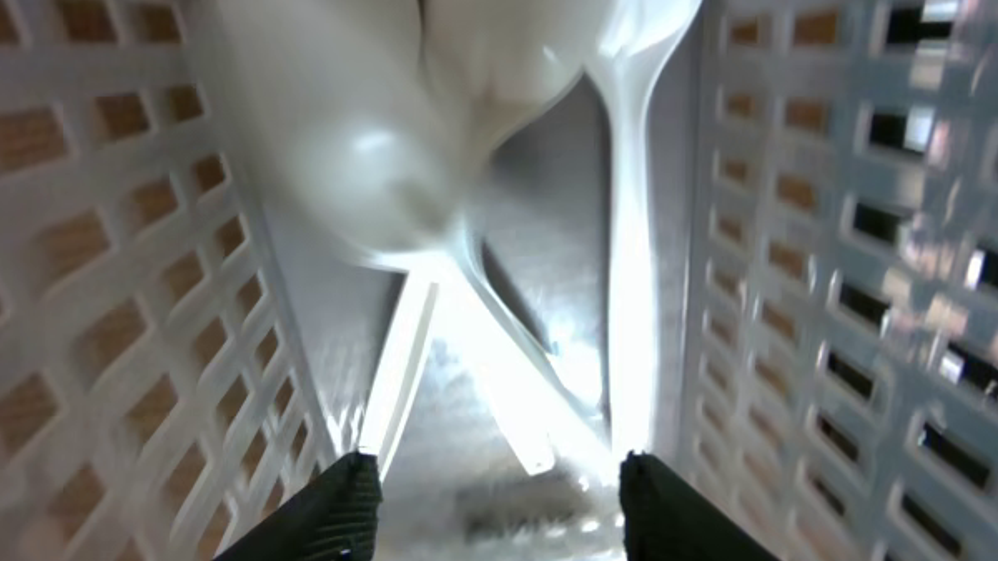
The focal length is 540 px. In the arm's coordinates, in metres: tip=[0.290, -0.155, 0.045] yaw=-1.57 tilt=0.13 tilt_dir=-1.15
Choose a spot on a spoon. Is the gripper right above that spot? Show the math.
Spoon: at (642, 39)
Spot straight below the gripper: (466, 336)
Offset right in the picture ≈ 0.038 m
Offset up in the picture ≈ 0.073 m
Picture right, in the arm's axes = (cos(yaw), sin(yaw)) = (cos(-1.57), sin(-1.57)) = (0.001, -1.000)
Picture up, in the arm's axes = (-sin(yaw), cos(yaw)) = (1.000, 0.001)
Move = offset right × picture right + offset up × picture up = 0.038 × (0.001, -1.000) + 0.073 × (1.000, 0.001) = (0.073, -0.038) m
Target = tip + move = (0.290, -0.155) + (0.073, -0.038) = (0.363, -0.193) m
Length of the move = √(0.073² + (-0.038)²) = 0.082 m
Lined up (within 0.02 m)? 0.082 ≥ 0.02, so no
